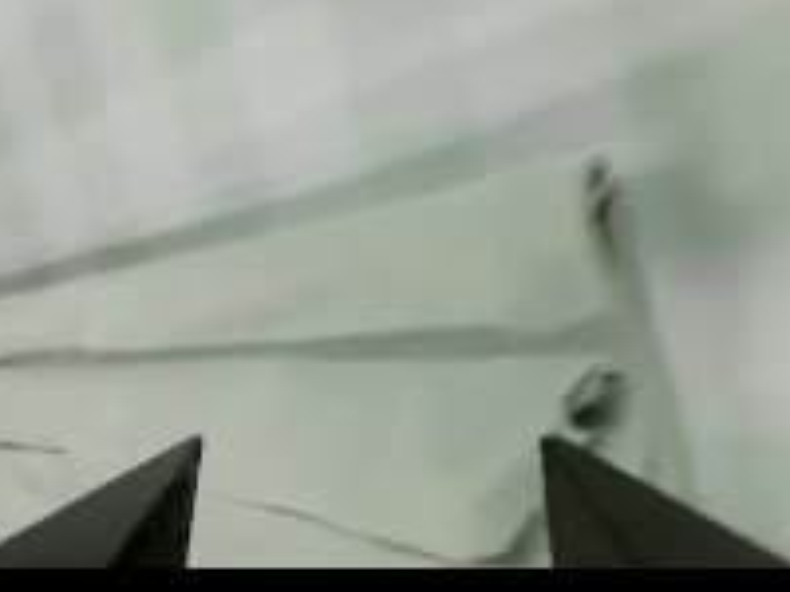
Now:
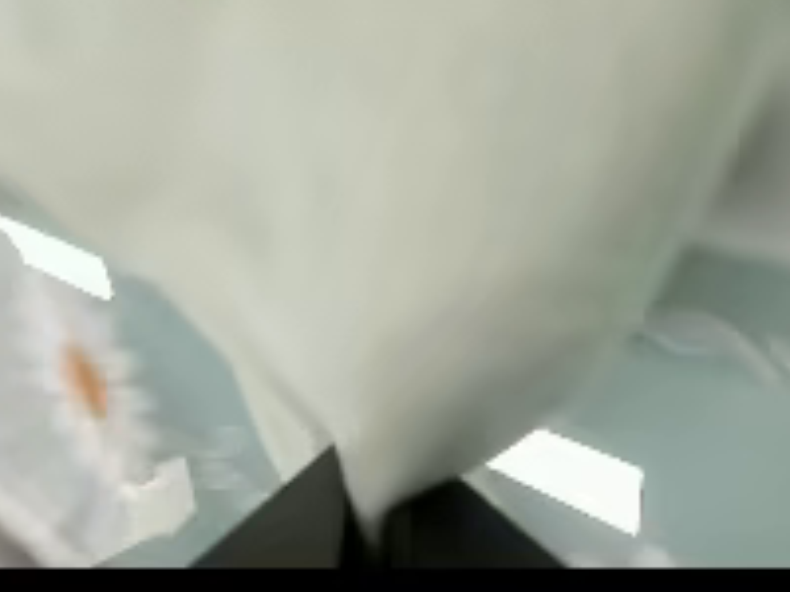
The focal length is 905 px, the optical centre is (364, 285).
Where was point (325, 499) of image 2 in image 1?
on the gripper
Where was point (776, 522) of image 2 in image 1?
out of view
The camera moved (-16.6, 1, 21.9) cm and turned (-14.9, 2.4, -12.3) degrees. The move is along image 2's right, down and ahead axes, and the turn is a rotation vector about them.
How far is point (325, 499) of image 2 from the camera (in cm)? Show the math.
Same point in image 1: it moves with the camera, so can't triangulate
Depth ~ 15.7 cm
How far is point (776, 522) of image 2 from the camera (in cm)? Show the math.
Same point in image 1: out of view, so can't triangulate
Depth ~ 19.3 cm
